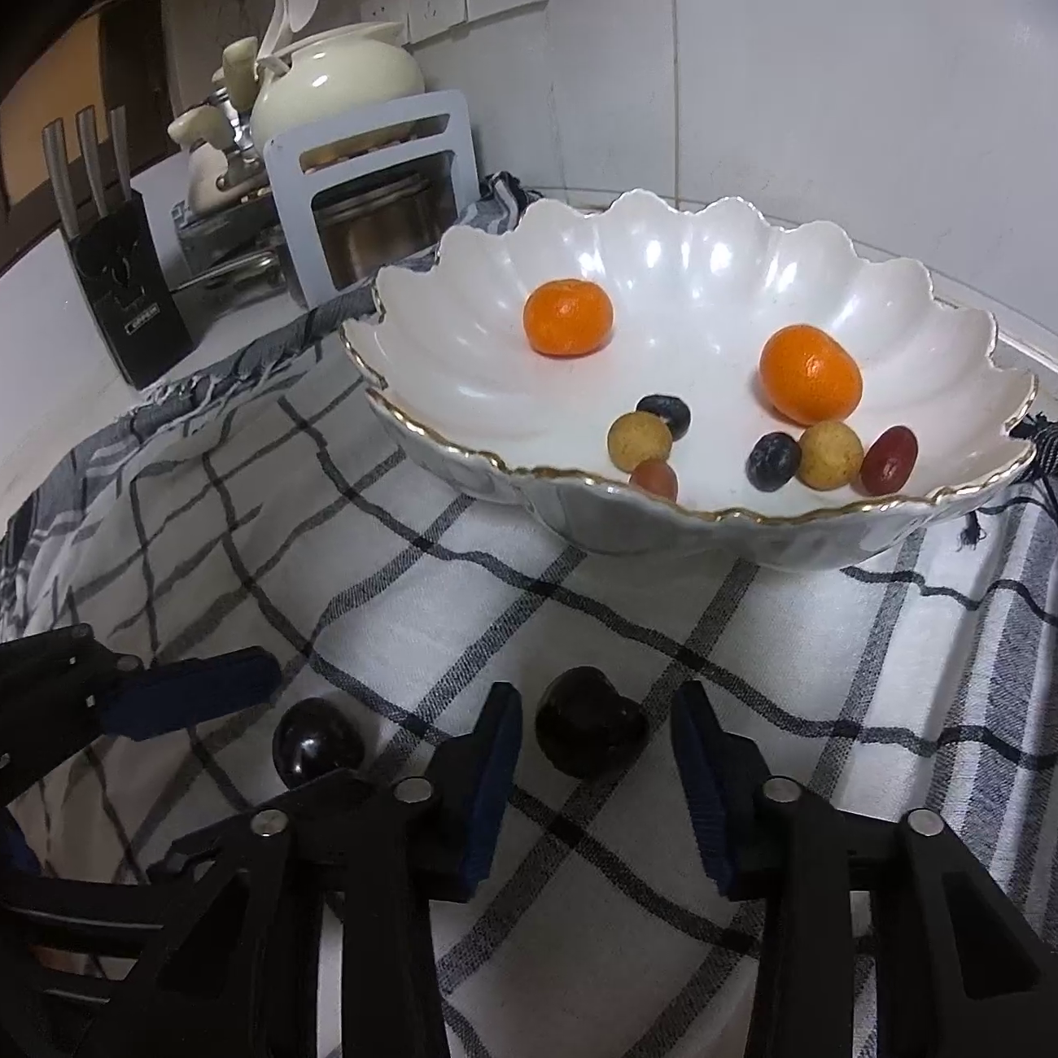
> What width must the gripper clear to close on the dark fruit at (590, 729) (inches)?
1.1 in
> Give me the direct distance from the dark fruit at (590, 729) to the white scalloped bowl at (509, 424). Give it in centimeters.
13.6 cm
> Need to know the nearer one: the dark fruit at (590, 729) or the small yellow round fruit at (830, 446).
The dark fruit
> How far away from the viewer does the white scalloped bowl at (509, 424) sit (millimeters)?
203 mm
